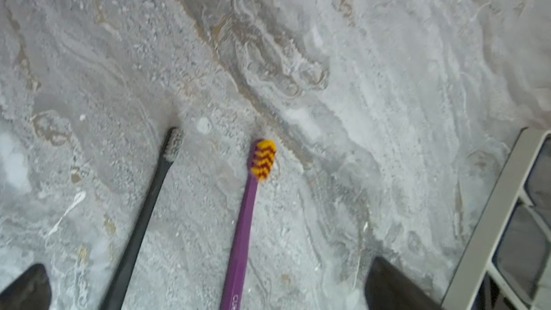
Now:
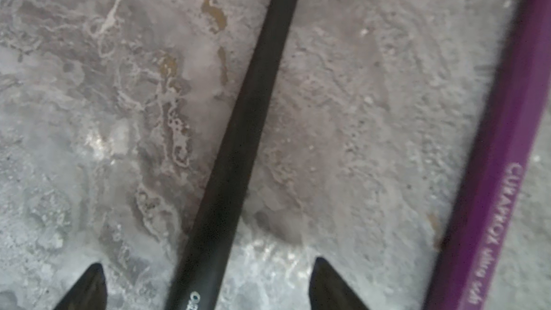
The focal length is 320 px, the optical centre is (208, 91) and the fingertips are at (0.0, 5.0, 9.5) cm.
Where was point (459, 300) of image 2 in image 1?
out of view
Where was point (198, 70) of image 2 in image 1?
[98, 254]
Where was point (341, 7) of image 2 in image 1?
[168, 223]
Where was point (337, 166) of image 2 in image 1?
[164, 301]
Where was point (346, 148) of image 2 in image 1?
[169, 291]
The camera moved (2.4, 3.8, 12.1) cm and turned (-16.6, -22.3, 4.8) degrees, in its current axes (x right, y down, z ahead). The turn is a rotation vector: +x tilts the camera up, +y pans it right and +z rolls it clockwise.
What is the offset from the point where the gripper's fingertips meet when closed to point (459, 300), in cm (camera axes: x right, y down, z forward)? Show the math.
Same point in image 1: out of view, so can't triangulate
Depth: about 9.8 cm
Right of the camera: about 7.7 cm
Down from the camera: about 6.0 cm
From the fingertips = (right, down, depth) - fingertips = (7.7, 6.0, 9.8) - (0.0, 5.0, 9.5) = (7.7, 1.0, 0.3) cm
Between the fingers? no
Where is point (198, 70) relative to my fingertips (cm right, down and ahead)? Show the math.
Same point in image 1: (98, 254)
Lens distortion: small, but non-square pixels can throw off triangulation
Depth: about 9.4 cm
Right of the camera = (x - centre x) * depth / focal length = (198 - 208) * 9.4 / 320 = -0.3 cm
Down from the camera = (y - centre y) * depth / focal length = (70 - 91) * 9.4 / 320 = -0.6 cm
From the fingertips = (right, down, depth) - fingertips = (-0.3, -0.6, 9.4) - (0.0, 5.0, 9.5) = (-0.3, -5.6, -0.1) cm
Between the fingers? no
